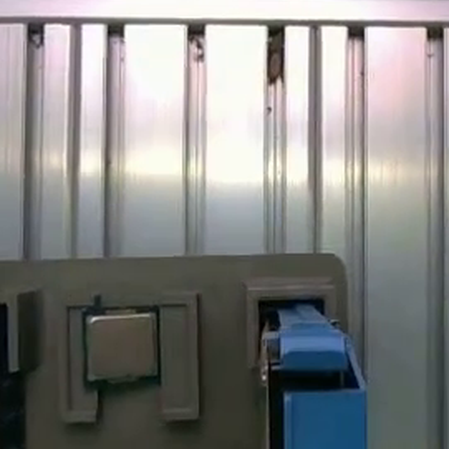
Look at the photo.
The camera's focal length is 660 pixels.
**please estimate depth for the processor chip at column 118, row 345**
About 305mm.

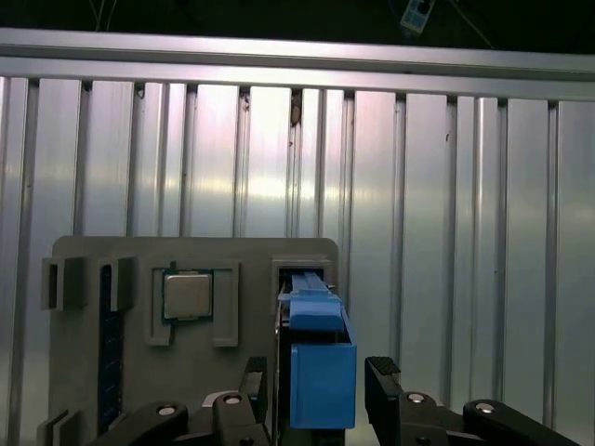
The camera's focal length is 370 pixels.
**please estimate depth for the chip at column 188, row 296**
About 257mm.

